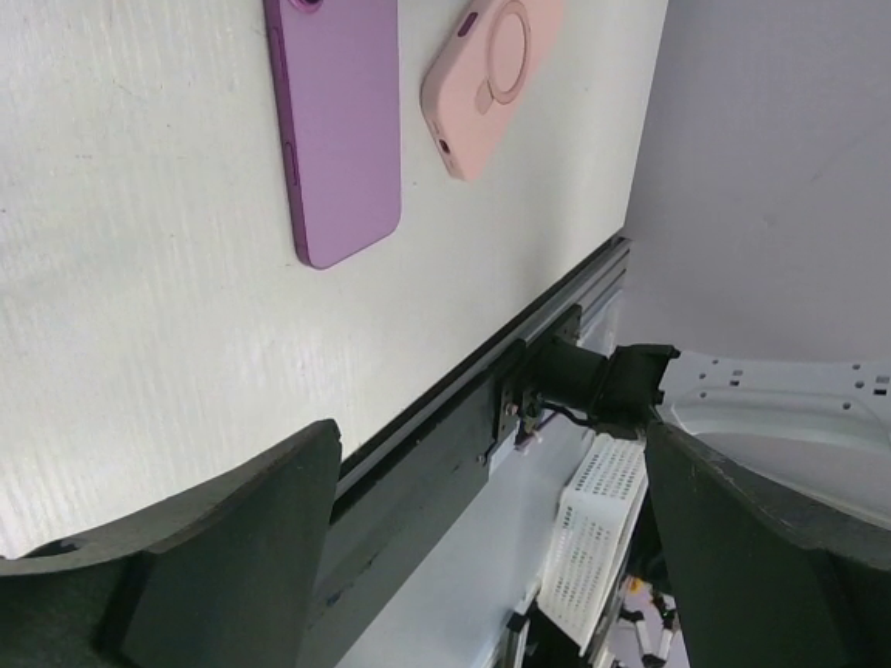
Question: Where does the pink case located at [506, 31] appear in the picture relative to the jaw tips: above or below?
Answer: In the picture, the pink case located at [506, 31] is above the jaw tips.

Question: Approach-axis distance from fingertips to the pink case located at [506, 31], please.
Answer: Moving straight along its axis, the tool tip reaches the level of the pink case located at [506, 31] after 0.289 m.

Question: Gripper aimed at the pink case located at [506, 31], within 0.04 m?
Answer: yes

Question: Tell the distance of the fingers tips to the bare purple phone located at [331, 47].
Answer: The bare purple phone sits 0.182 m from the gripper's fingertips.

